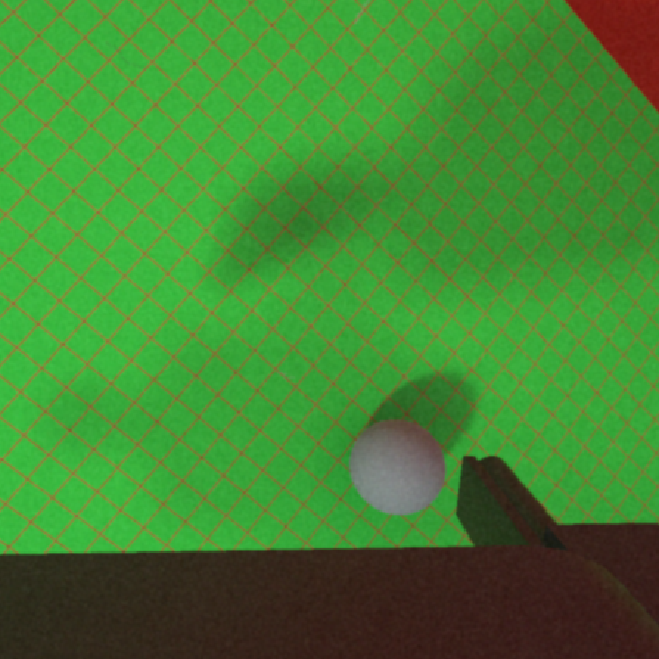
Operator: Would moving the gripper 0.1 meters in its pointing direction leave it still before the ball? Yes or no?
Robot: no
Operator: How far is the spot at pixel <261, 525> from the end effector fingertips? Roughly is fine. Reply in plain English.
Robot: About 0.09 meters.
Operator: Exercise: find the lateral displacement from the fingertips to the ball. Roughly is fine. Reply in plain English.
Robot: Roughly 0.05 meters to the right for the ball.
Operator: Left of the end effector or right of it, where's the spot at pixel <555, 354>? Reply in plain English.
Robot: The spot at pixel <555, 354>? right.
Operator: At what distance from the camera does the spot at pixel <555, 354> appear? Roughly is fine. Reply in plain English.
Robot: Roughly 0.21 meters.
